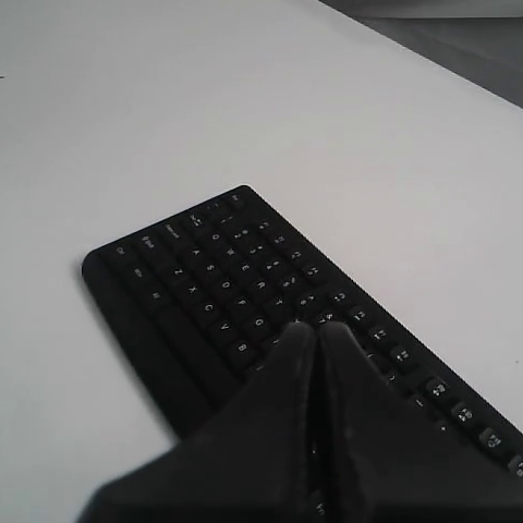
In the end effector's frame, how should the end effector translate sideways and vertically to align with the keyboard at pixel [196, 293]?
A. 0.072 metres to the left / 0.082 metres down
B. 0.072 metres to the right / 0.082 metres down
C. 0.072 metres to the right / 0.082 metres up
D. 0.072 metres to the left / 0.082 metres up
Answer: A
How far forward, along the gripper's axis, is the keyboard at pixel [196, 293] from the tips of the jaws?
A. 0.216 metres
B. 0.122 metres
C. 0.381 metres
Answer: A
